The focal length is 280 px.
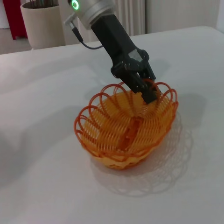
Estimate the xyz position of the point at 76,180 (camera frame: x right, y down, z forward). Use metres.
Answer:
(-0.042, 0.081, 0.340)

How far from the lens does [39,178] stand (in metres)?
0.348

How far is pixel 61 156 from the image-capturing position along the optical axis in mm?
380

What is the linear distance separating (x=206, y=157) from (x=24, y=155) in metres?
0.239

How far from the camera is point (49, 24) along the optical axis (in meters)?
2.115

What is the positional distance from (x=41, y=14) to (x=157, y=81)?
1.750 metres

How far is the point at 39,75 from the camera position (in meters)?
0.600

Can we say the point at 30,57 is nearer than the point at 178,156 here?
No

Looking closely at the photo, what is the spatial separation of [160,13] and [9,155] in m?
1.589

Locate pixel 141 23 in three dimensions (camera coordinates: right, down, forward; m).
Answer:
(0.209, -0.634, 2.026)

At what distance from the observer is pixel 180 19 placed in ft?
4.902

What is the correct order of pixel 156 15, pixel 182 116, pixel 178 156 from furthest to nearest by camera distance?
pixel 156 15 → pixel 182 116 → pixel 178 156

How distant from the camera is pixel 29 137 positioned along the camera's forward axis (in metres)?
0.420

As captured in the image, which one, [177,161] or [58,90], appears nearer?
[177,161]

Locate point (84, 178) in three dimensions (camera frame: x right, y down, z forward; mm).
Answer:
(-33, 80, 341)

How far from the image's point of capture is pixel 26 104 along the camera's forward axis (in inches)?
19.85

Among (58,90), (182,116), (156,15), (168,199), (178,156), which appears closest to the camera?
(168,199)

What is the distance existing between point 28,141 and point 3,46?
8.125 ft

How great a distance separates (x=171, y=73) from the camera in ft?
1.846

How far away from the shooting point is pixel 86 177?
341 millimetres

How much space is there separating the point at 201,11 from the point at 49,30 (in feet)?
4.056

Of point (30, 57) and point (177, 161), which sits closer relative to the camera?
point (177, 161)

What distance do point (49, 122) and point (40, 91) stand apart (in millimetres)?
114
